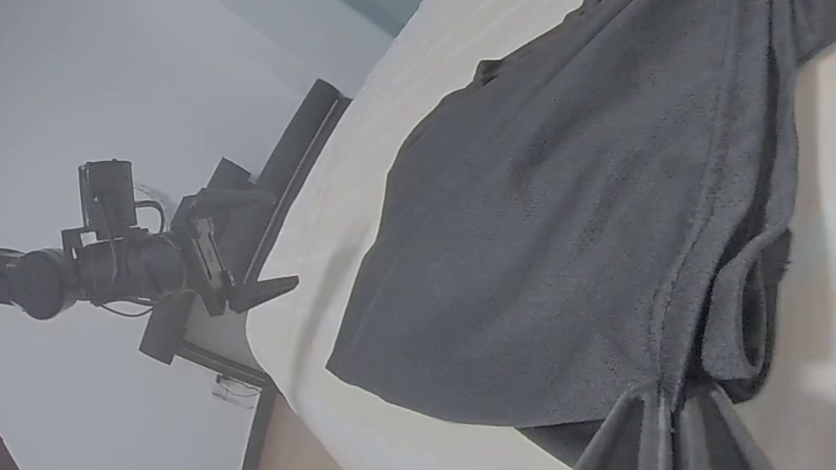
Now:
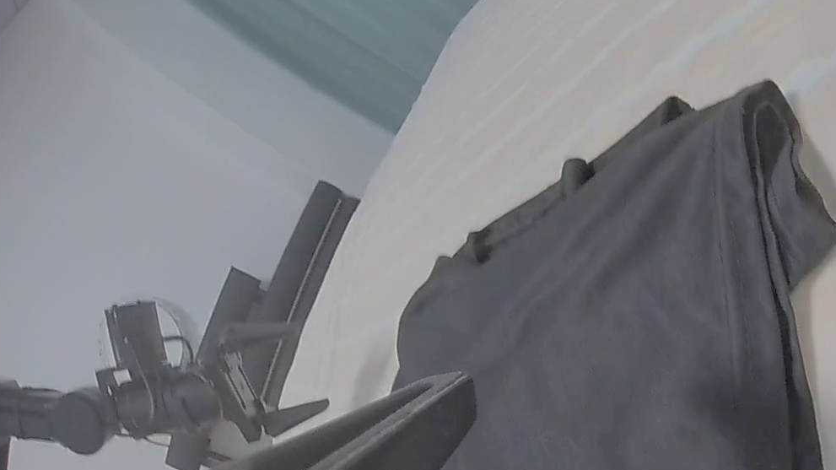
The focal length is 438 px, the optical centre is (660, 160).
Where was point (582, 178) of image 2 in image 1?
out of view
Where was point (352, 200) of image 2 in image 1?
[346, 100]
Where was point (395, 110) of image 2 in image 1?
[400, 13]
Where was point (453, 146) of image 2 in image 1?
[464, 20]
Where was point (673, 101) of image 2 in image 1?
out of view
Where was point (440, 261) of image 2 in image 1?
[445, 98]
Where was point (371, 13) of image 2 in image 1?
out of view
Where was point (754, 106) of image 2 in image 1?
out of view
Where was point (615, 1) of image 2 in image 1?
out of view
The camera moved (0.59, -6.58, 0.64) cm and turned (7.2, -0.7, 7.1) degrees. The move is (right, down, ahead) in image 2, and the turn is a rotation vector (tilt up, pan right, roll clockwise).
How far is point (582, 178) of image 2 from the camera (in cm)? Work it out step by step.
Same point in image 1: out of view, so can't triangulate
Depth ≈ 24.1 cm
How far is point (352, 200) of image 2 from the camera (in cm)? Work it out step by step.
Same point in image 1: (346, 100)
Lens distortion: too large to triangulate
Depth ≈ 211.6 cm
